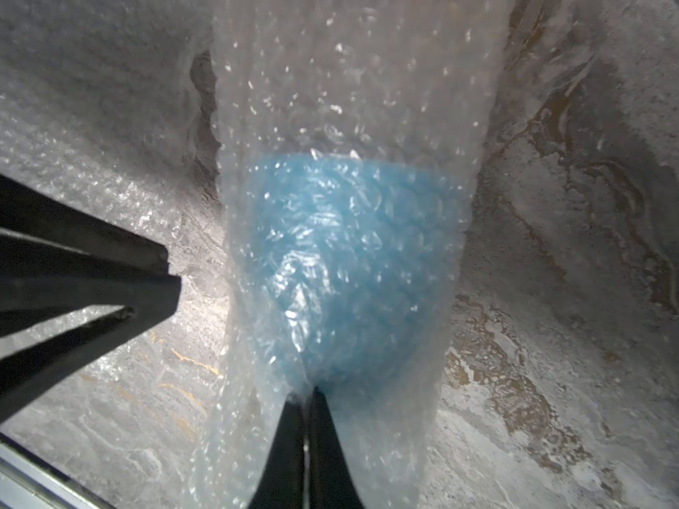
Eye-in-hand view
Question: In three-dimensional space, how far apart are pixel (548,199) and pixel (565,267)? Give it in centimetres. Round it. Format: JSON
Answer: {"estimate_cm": 4}

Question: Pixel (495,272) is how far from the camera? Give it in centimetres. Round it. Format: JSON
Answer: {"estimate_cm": 17}

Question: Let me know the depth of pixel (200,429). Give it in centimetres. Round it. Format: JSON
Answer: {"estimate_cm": 18}

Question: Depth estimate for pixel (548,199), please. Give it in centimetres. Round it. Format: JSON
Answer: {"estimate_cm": 17}

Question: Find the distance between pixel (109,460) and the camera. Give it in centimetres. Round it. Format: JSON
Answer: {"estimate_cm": 18}

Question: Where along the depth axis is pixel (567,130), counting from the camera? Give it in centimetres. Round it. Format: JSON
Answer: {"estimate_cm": 17}

